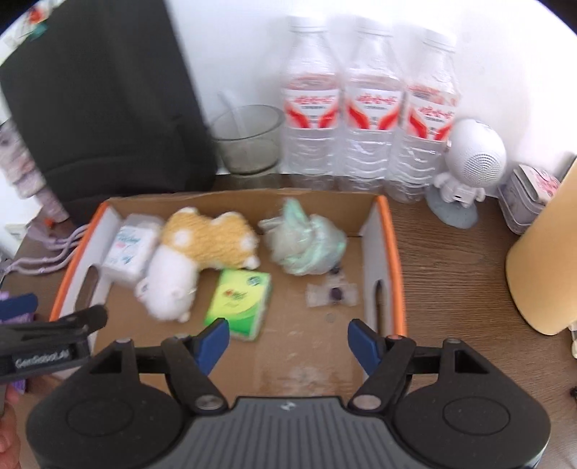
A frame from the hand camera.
The z-distance from the camera to the surface at (142, 295) is 23.8 cm.
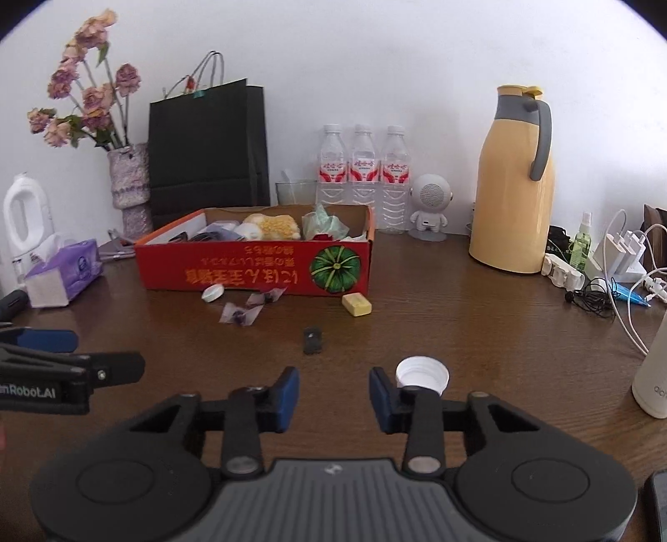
The z-distance from the camera to the surface at (160, 181) is 55.3 cm.
